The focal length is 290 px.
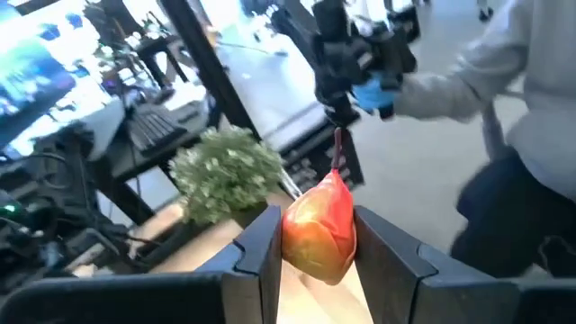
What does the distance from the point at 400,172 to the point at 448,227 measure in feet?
1.49

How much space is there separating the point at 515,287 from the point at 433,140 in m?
2.00

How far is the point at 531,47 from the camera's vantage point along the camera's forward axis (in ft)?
1.62

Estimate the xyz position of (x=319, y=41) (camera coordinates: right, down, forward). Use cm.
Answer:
(5.5, -23.6, 55.8)

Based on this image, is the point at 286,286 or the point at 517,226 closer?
the point at 286,286

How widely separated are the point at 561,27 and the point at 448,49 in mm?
2431

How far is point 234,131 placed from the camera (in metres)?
0.49

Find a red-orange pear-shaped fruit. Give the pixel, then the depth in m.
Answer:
(320, 230), 0.091 m

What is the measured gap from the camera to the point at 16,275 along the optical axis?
0.36 meters

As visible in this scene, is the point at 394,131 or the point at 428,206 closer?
the point at 428,206

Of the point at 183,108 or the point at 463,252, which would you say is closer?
the point at 463,252

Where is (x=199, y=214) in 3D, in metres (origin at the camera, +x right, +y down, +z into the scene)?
(-0.153, 0.084, 0.489)

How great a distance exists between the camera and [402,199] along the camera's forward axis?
1.57 meters

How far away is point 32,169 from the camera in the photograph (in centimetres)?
51.1

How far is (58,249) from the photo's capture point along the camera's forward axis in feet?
1.30

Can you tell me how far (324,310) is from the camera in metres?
0.41

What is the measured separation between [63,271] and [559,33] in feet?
2.65

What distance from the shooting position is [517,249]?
62.3 centimetres
